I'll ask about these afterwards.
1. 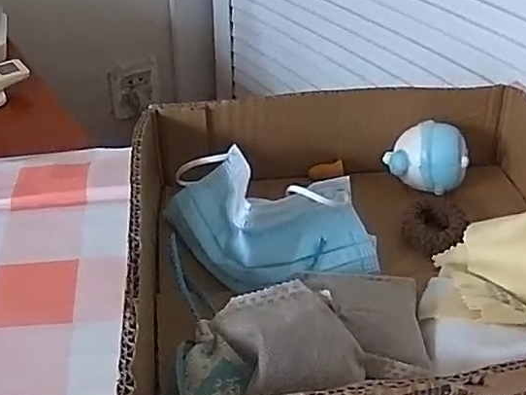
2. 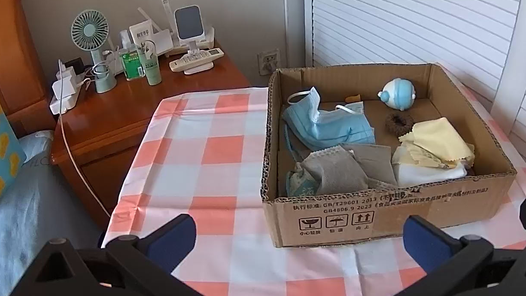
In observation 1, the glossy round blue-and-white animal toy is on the right.
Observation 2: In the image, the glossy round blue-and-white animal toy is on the right.
